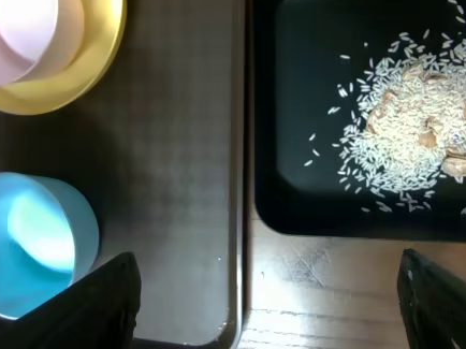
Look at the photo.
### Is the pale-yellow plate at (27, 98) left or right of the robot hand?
For the pale-yellow plate, it's left.

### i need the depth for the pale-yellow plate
It's roughly 12.1 in from the lens.

